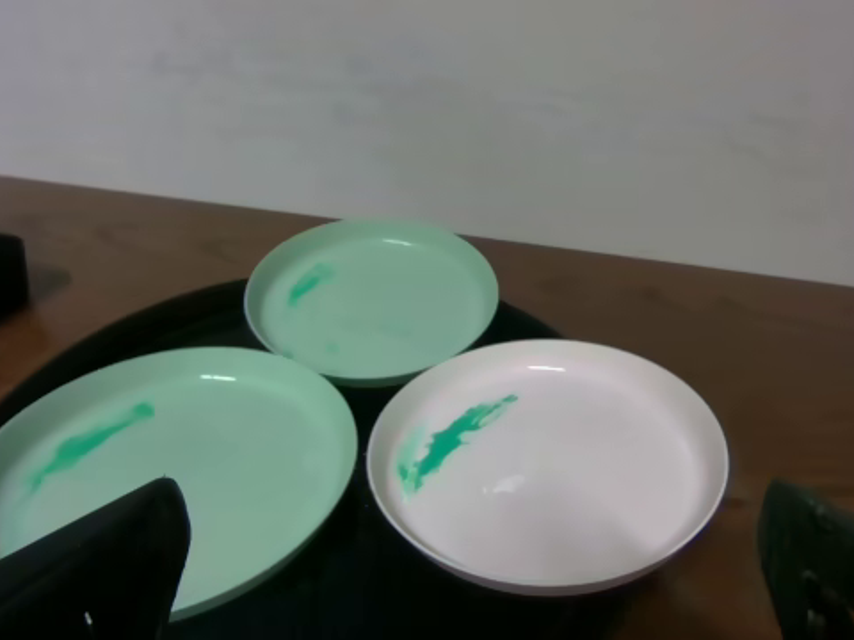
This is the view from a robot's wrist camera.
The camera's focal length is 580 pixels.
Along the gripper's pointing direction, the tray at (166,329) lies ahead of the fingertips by 0.30 m.
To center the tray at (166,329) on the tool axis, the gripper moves 0.21 m left and 0.11 m down.
